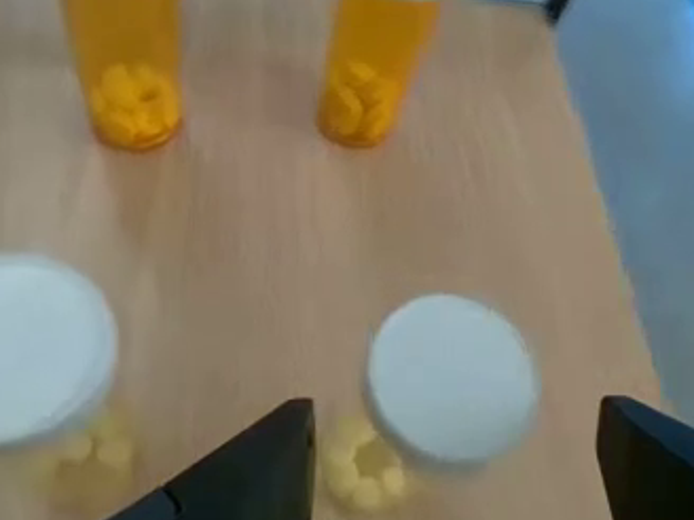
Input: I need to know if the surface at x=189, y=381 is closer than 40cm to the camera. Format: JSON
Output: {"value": true}
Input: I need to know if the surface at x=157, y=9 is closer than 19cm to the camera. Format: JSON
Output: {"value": true}
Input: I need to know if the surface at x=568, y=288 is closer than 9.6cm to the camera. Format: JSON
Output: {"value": false}
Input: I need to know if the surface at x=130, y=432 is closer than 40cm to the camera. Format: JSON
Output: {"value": true}
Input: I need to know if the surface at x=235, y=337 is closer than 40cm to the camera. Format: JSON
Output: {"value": true}
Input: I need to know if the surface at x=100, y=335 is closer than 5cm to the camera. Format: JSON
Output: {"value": false}
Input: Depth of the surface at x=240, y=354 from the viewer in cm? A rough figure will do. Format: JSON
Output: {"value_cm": 16}
